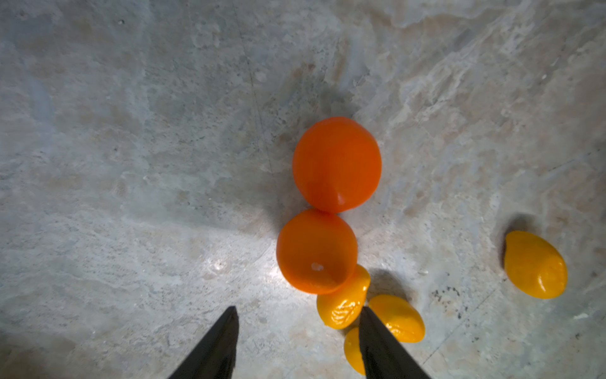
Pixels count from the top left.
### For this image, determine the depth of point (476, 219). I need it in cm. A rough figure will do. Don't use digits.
fourteen centimetres

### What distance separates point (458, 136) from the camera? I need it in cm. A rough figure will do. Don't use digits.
twelve centimetres

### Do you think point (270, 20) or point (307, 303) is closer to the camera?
point (270, 20)

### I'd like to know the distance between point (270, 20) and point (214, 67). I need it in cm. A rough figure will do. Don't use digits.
four centimetres

